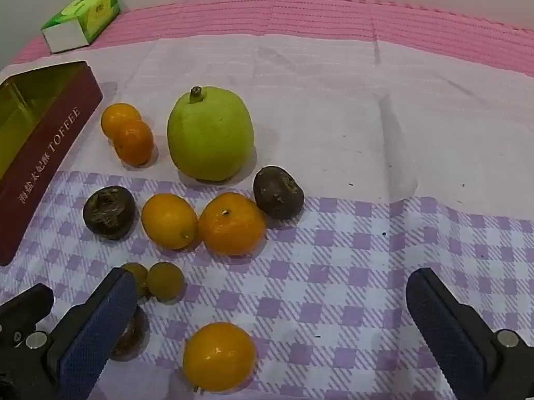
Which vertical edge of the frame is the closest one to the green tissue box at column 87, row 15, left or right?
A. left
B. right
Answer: A
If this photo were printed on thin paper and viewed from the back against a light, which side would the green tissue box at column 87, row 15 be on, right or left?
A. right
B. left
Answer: A
